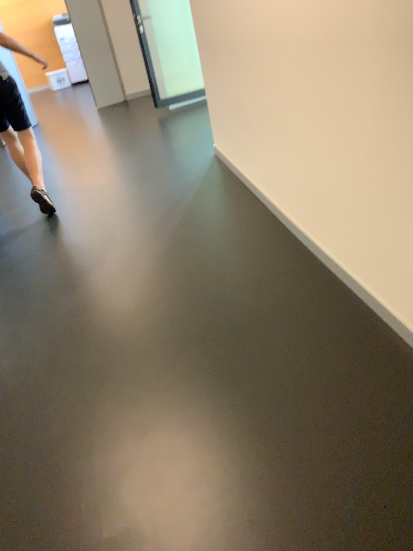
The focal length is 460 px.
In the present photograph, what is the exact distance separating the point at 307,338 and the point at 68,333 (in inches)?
47.1

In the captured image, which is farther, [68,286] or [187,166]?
[187,166]

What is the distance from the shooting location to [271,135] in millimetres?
2631

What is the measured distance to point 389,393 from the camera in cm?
169

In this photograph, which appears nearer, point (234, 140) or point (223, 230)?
point (223, 230)

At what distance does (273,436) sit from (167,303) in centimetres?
100

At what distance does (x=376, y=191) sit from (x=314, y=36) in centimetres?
69

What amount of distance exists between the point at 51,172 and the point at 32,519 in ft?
12.3

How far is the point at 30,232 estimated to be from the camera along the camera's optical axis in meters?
3.52

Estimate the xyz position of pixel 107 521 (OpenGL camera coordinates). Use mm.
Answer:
(-320, -793, -1474)

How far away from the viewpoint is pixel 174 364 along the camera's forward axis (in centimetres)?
204

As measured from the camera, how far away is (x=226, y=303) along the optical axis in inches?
91.6

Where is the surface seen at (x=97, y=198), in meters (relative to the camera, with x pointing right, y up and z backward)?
(-0.92, 0.63, -3.83)

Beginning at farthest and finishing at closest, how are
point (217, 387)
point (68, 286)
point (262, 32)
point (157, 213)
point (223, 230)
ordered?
point (157, 213), point (223, 230), point (68, 286), point (262, 32), point (217, 387)

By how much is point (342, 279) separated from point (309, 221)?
37 cm

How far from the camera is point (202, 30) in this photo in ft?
11.2

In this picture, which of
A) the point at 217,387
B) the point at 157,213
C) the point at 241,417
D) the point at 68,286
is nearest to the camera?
the point at 241,417

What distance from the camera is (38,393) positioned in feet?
6.65

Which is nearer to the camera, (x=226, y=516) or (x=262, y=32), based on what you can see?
(x=226, y=516)

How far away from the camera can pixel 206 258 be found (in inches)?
107

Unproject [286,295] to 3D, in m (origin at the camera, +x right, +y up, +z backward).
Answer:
(0.39, -0.10, -2.29)

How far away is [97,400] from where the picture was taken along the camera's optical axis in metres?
1.93

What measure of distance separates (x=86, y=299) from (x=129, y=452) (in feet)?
3.65
